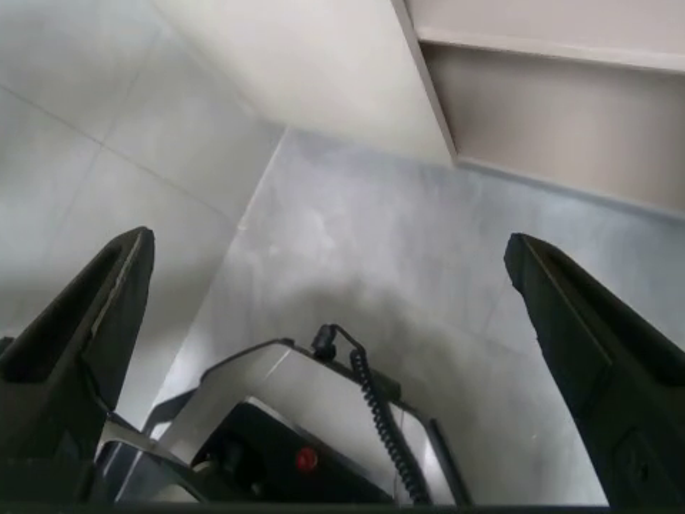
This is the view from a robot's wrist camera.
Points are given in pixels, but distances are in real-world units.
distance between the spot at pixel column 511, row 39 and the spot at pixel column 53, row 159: 614 millimeters
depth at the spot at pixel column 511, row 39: 430 millimeters
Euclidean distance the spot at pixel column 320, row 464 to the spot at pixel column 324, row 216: 476 millimeters
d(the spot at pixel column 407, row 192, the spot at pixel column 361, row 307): 236 millimeters
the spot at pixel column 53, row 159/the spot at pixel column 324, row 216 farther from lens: The spot at pixel column 324, row 216
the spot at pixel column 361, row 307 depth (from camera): 889 millimeters
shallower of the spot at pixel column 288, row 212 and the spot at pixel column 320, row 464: The spot at pixel column 320, row 464
